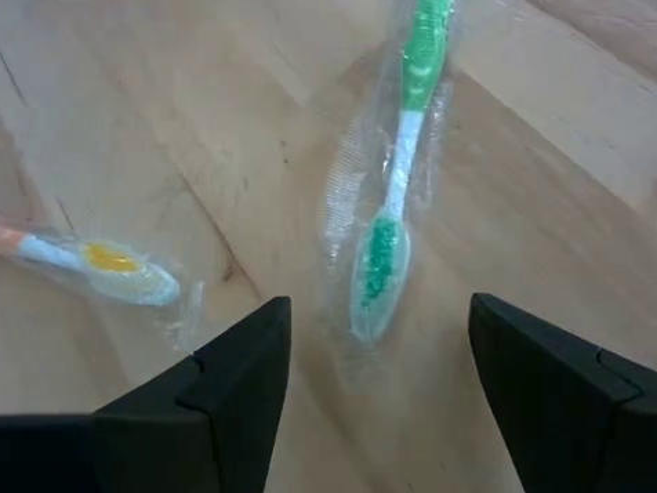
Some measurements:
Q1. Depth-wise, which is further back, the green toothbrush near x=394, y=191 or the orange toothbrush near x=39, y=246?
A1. The orange toothbrush

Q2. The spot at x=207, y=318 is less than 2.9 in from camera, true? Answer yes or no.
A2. No

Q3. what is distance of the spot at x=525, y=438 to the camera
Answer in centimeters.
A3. 8.7 cm

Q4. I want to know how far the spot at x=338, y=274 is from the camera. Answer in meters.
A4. 0.127 m

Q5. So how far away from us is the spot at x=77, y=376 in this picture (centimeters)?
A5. 14.0 cm

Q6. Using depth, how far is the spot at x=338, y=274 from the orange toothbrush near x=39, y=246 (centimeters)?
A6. 10.5 cm

